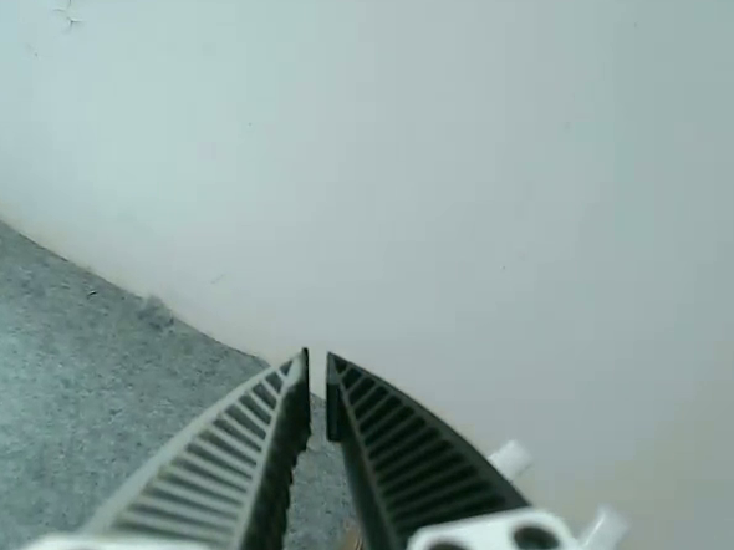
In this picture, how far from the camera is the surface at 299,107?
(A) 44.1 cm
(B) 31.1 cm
(A)

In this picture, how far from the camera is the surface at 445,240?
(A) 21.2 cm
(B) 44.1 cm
(B)

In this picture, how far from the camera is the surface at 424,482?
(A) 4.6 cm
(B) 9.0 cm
(B)

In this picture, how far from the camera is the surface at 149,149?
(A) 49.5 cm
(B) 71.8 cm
(A)

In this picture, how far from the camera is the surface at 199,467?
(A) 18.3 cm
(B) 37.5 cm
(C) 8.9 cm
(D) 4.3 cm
(C)

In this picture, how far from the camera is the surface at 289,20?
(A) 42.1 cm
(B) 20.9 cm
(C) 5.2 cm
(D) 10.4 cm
(A)

